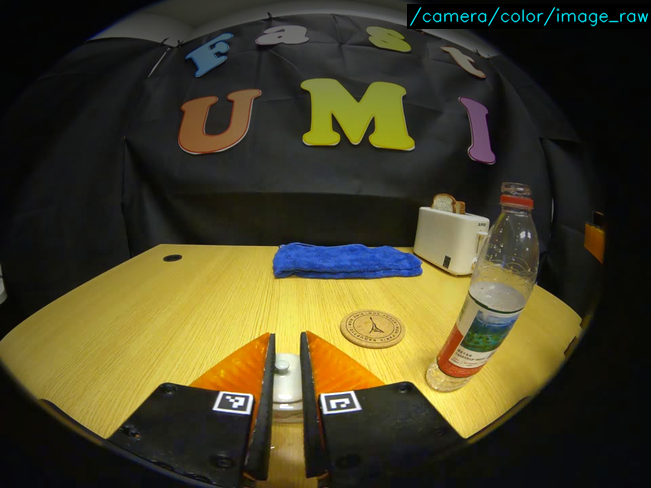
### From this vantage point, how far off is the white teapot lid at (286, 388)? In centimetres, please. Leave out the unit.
8.6

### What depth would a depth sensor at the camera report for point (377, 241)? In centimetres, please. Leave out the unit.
64.6

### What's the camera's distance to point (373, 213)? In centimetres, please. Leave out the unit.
61.4

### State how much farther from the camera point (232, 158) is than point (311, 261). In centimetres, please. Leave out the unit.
10.8

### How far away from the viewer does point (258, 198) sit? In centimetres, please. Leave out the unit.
58.2

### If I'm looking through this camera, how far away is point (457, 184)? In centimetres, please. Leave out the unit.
59.4

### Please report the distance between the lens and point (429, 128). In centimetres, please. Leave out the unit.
54.3

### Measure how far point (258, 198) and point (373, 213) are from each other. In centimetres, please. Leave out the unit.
33.4

